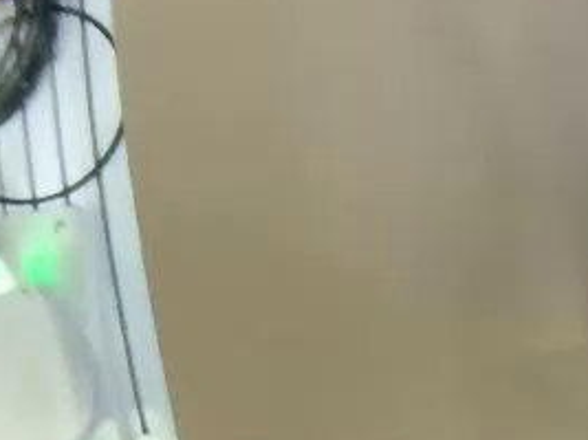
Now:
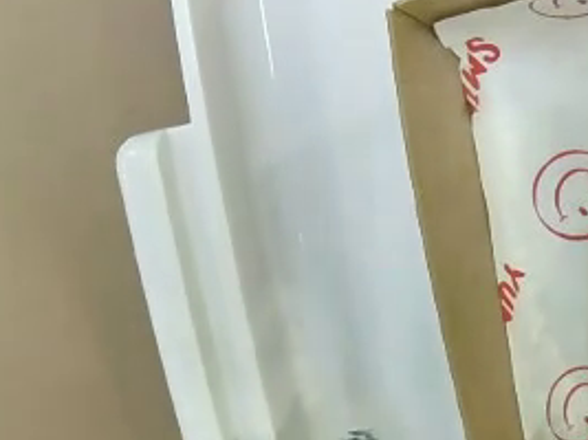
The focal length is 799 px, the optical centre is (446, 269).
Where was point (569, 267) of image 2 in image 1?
out of view
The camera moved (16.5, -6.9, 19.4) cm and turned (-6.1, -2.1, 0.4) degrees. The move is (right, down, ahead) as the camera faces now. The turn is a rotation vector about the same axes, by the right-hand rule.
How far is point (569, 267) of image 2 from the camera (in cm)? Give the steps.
Match in image 1: out of view, so can't triangulate
Estimated depth ≈ 15.9 cm
